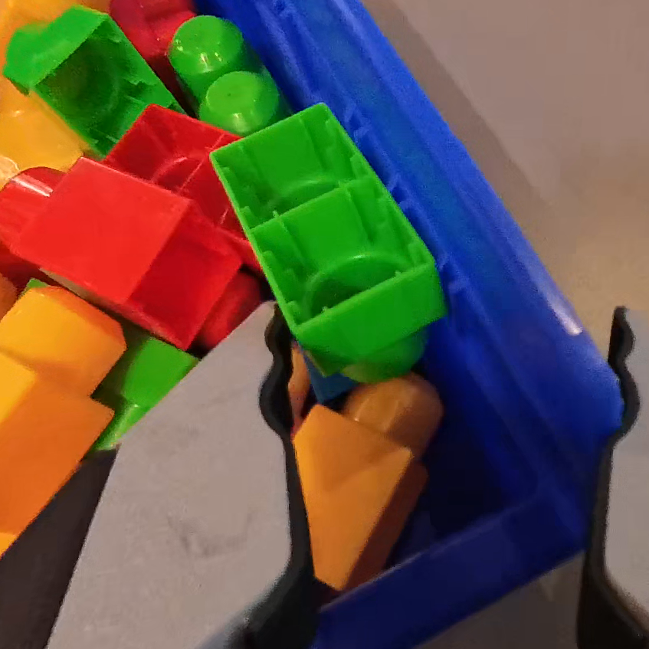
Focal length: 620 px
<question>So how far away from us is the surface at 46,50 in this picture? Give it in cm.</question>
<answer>~23.0 cm</answer>
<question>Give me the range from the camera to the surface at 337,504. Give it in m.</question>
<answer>~0.161 m</answer>
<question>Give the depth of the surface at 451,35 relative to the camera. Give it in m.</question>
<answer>~0.254 m</answer>
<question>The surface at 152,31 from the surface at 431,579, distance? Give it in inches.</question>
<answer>~9.1 in</answer>
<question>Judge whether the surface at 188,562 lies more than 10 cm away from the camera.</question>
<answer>no</answer>
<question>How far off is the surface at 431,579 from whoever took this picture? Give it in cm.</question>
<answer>~12.8 cm</answer>
